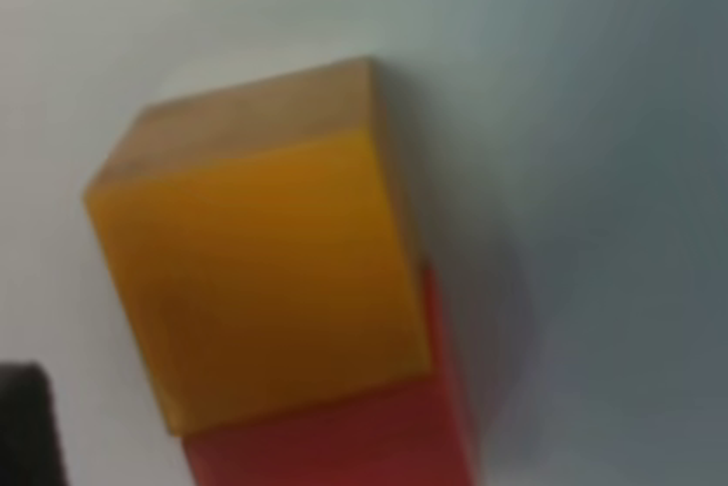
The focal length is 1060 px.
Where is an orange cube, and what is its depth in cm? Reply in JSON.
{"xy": [251, 218], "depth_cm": 14.9}
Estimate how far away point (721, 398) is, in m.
0.21
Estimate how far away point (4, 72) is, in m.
0.18
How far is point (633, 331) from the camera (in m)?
0.21
